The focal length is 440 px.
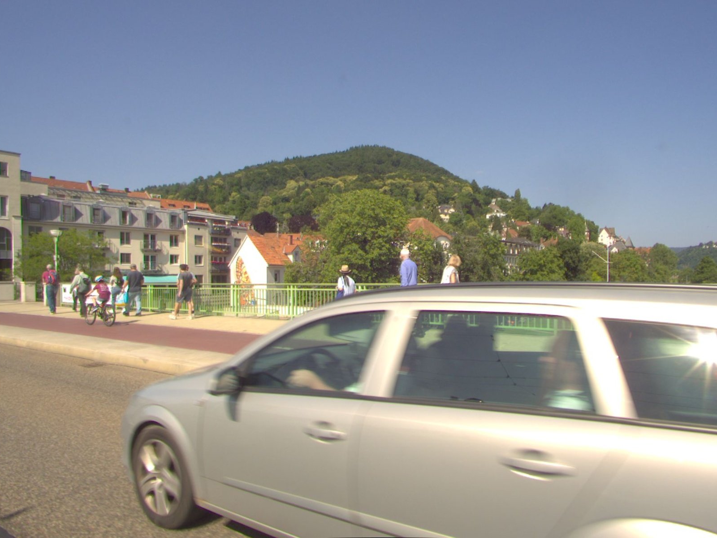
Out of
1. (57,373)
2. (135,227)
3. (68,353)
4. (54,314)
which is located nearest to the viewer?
(57,373)

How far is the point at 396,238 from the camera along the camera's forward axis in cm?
3930

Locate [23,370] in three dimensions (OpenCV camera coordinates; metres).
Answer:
(-5.73, 1.67, 7.84)

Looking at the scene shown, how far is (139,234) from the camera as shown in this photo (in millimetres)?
60329

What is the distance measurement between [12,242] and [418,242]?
44.4 meters

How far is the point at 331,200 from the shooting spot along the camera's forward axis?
4299cm

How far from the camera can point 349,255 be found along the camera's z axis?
34.6m

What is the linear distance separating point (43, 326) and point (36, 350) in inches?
134

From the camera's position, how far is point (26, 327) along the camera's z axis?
41.9 ft

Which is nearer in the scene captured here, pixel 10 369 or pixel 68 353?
pixel 10 369

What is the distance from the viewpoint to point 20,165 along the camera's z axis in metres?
50.6

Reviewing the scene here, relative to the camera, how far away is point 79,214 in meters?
56.0

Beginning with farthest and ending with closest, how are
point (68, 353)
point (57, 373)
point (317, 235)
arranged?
point (317, 235) > point (68, 353) > point (57, 373)

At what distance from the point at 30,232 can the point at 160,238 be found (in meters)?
14.2

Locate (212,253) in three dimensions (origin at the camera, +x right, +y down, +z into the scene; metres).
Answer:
(-21.82, -2.23, 67.19)

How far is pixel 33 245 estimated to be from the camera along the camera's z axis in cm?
5237

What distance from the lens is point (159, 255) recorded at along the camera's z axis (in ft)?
204

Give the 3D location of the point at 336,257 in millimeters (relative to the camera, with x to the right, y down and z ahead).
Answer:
(-1762, -906, 36675)

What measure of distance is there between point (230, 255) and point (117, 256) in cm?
1586

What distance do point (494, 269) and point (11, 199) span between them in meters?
56.5

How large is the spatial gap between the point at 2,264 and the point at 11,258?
162 cm

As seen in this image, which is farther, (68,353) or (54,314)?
(54,314)

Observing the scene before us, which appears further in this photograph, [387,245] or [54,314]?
[387,245]
